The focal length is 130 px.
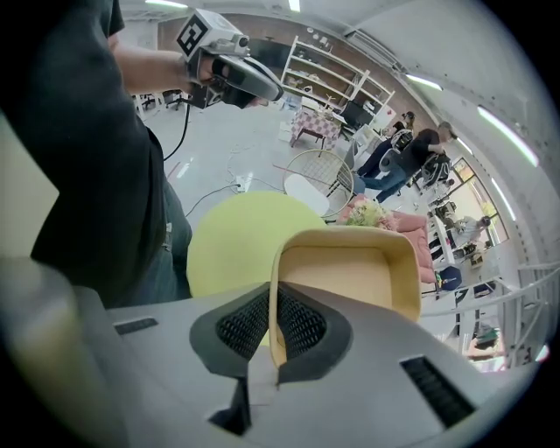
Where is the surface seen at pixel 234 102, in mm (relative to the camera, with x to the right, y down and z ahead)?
(-78, -215, 191)

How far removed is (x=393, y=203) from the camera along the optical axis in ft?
8.309

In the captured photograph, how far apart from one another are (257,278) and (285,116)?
3.738 metres

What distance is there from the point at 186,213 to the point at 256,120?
2406 mm

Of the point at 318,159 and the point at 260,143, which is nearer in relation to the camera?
the point at 260,143

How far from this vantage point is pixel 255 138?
2042mm

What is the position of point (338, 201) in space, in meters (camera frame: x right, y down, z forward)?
(0.942, -0.267, 1.897)

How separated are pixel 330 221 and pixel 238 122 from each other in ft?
8.089

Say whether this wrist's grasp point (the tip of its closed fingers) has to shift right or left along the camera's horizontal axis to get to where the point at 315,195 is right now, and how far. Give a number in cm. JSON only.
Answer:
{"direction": "right", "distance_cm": 33.2}

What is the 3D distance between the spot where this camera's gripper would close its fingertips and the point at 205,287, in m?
0.380

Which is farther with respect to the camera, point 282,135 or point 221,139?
point 282,135

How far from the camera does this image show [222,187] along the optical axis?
4.747 feet

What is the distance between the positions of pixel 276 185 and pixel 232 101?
4.958 feet

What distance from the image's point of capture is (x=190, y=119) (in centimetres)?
190.3

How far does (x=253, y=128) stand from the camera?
2.199m

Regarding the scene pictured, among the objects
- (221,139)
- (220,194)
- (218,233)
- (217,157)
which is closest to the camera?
(218,233)

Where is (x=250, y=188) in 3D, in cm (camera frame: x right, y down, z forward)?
(-30.7, -36.7, 154.7)

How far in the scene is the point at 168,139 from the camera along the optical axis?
1.545m

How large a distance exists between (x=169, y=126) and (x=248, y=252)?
282.5 centimetres

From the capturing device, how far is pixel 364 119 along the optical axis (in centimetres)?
297.5

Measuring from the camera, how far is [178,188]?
1.274 m

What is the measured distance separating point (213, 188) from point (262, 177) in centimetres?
63.1

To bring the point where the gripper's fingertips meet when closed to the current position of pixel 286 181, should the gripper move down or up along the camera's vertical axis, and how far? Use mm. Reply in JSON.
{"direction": "up", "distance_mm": 356}

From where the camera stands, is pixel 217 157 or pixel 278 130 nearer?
pixel 217 157

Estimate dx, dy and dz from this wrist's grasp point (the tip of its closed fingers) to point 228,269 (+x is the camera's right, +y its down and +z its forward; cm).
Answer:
(-15.3, 11.8, 30.9)

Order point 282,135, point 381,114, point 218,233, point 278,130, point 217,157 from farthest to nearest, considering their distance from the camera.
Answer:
point 381,114, point 278,130, point 282,135, point 217,157, point 218,233

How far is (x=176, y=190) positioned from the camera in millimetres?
1260
